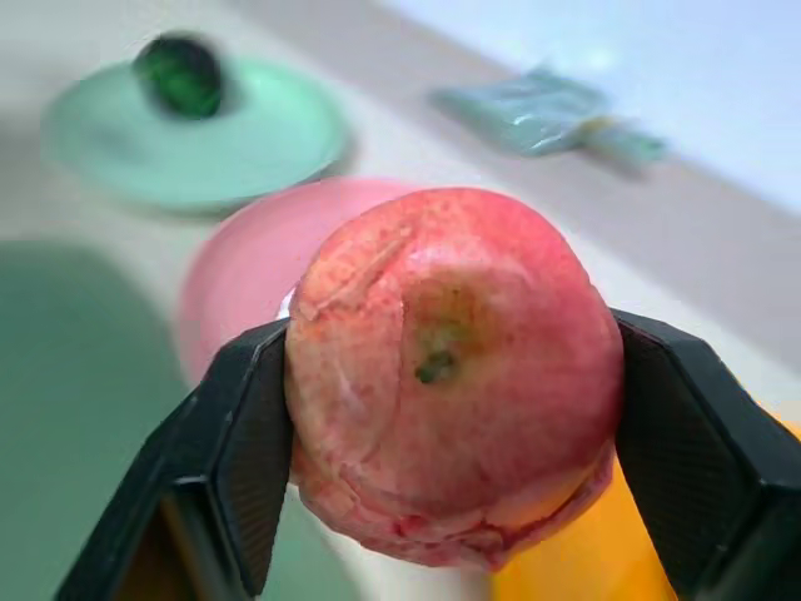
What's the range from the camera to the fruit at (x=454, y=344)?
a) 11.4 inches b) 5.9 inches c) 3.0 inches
c

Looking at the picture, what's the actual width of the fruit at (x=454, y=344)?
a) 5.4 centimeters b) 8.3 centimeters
a

